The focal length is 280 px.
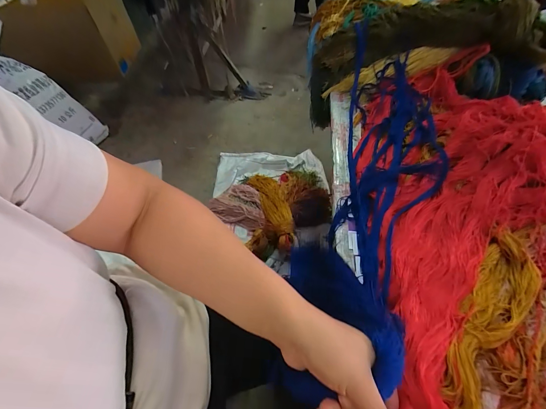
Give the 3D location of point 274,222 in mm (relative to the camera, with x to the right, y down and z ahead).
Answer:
(4, 62, 981)

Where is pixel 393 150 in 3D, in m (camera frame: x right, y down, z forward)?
(0.206, -0.092, 0.477)

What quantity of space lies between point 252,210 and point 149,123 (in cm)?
113.9

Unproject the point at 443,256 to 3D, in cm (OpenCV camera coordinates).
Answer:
(20.7, 6.3, 33.9)

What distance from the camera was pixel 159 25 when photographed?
4.762ft

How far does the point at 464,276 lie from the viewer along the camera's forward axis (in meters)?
0.320

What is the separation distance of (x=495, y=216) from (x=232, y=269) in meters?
0.334

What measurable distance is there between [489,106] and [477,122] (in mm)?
65

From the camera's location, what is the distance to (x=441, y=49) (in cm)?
53.8

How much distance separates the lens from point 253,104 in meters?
1.597

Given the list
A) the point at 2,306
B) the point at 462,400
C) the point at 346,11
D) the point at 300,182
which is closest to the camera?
the point at 2,306

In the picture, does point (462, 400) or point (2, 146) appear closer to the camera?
point (2, 146)

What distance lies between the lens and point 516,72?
1.662 ft

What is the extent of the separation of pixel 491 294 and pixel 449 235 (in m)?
0.077

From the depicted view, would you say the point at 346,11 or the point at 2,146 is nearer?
the point at 2,146

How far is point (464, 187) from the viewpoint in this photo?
15.34 inches

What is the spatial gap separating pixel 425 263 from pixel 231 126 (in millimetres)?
1403

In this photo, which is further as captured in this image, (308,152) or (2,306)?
(308,152)

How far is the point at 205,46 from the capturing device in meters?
1.535

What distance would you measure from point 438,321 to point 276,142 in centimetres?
123.3

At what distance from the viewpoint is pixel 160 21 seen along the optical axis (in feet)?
4.616

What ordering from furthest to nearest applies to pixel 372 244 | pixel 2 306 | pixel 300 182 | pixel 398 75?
pixel 300 182, pixel 398 75, pixel 372 244, pixel 2 306

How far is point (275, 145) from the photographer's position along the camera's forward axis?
144.4cm
